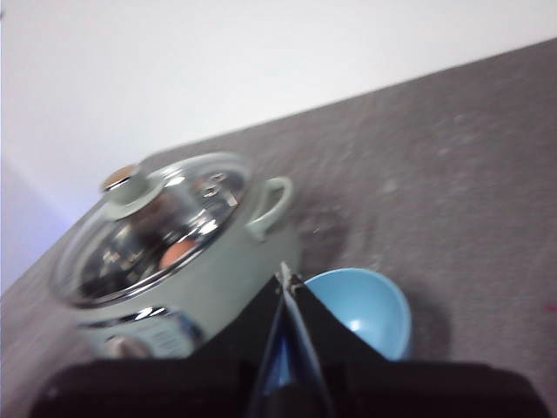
The approach depth from the fingertips to the bowl at x=370, y=305 is about 17 cm.
In the gripper's camera frame, the direction toward the bowl at x=370, y=305 is down.
The sideways correction needed to align the end effector with the bowl at x=370, y=305 is 7 cm right.
The Euclidean distance from the gripper fingertips to the lid at x=120, y=257 is 40 cm.
